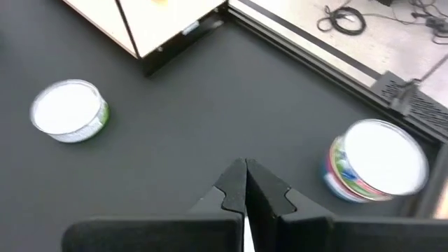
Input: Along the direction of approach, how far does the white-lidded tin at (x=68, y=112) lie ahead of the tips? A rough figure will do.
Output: Estimated 19 centimeters.
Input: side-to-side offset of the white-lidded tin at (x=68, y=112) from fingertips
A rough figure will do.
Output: Looks like 22 centimeters left.
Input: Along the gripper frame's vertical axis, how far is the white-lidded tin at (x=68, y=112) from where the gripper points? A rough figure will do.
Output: You'd move 3 centimeters down.
